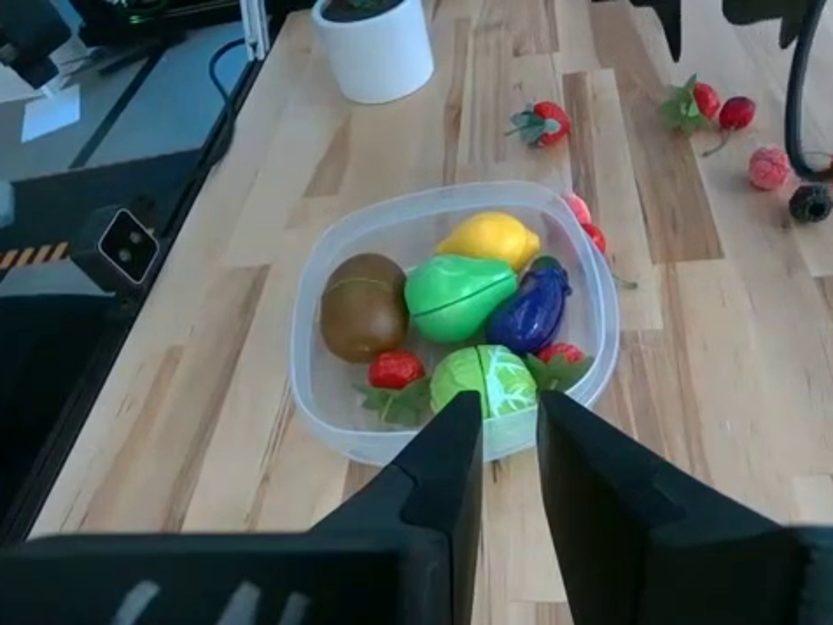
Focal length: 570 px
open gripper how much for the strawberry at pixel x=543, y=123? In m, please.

Maybe 0.044 metres.

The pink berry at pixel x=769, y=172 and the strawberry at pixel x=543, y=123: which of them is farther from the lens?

The strawberry is more distant.

